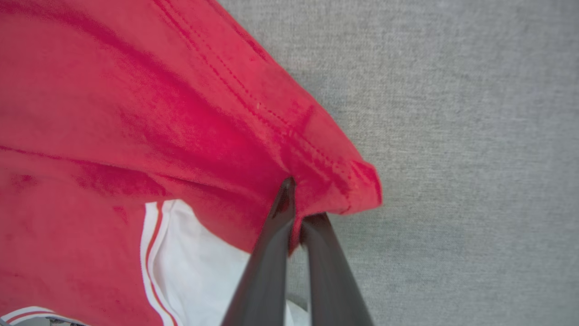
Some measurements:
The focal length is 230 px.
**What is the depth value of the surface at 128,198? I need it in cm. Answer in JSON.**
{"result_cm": 12.6}

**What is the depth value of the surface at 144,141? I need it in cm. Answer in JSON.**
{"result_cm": 11.3}

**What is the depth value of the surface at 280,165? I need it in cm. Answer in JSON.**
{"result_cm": 10.8}

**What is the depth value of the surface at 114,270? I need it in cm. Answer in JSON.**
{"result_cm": 14.4}

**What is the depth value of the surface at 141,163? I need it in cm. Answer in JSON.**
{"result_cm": 11.5}

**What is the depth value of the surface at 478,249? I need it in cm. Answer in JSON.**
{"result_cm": 12.2}

